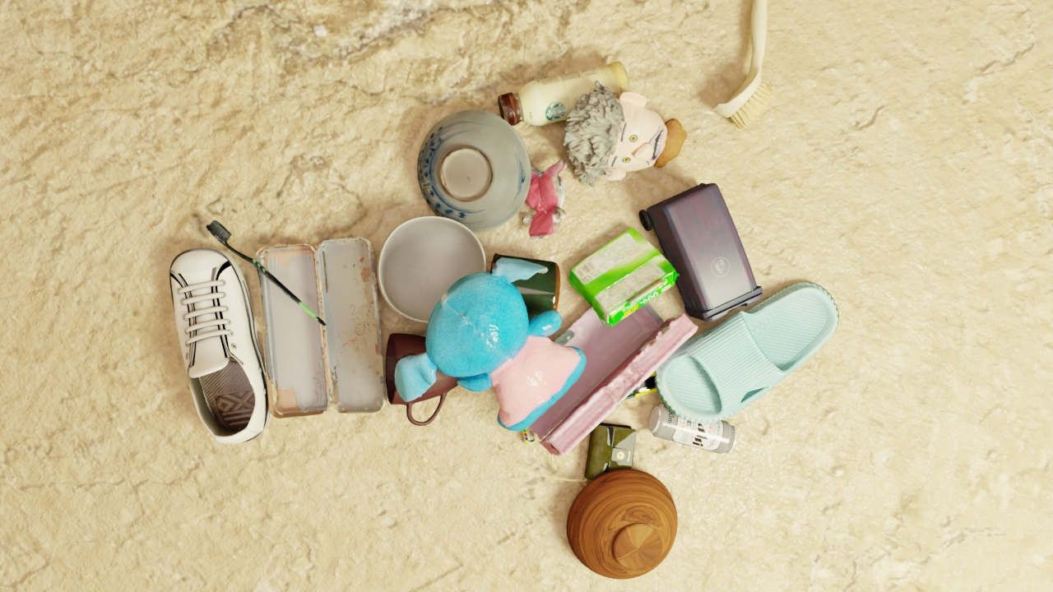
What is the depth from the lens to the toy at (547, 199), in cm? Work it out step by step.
Edges: (550, 166), (547, 237)
Physical span parallel to the image plane ≈ 9.1 cm
Span in the image = √((550 - 547)² + (237 - 166)²) = 71 px
Focal length ≈ 750 px
Distance from the camera = focal length × physical span / span in the image = 750 × 9.1 / 71 = 96.1 cm
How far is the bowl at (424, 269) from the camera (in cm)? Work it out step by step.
Edges: (384, 300), (466, 227)
Physical span parallel to the image plane ≈ 13.6 cm
Span in the image = √((466 - 384)² + (300 - 227)²) = 110 px
Distance from the camera = focal length × physical span / span in the image = 750 × 13.6 / 110 = 92.7 cm
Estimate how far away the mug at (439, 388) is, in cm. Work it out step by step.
Edges: (421, 335), (421, 426)
Physical span parallel to the image plane ≈ 11.2 cm
Span in the image = 426 - 335 = 91 px
Distance from the camera = focal length × physical span / span in the image = 750 × 11.2 / 91 = 92.3 cm
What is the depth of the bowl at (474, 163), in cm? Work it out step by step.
Edges: (474, 109), (474, 231)
Physical span parallel to the image plane ≈ 14.9 cm
Span in the image = 231 - 109 = 122 px
Distance from the camera = focal length × physical span / span in the image = 750 × 14.9 / 122 = 91.6 cm
